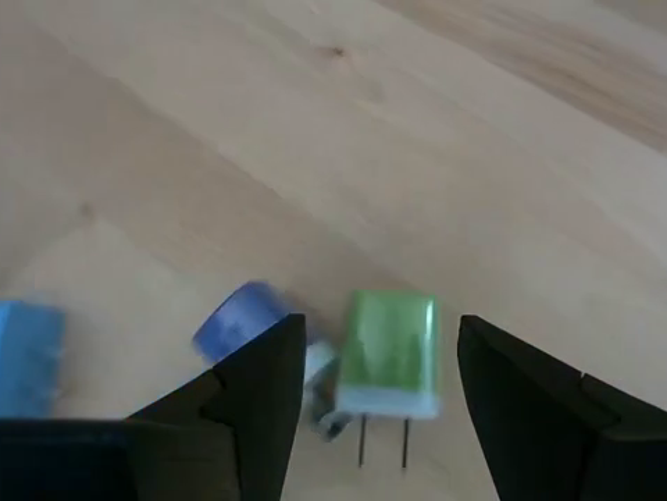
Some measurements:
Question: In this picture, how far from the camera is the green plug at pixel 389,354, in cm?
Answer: Roughly 13.1cm.

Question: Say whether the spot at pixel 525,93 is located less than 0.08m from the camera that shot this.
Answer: No

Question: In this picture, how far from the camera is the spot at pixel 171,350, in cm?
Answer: Approximately 16.5cm.

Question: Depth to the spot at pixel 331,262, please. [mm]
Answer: Roughly 167mm.

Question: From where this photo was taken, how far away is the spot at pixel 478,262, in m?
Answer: I'd estimate 0.161m.

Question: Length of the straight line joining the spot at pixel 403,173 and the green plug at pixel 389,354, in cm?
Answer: They're about 7.5cm apart.

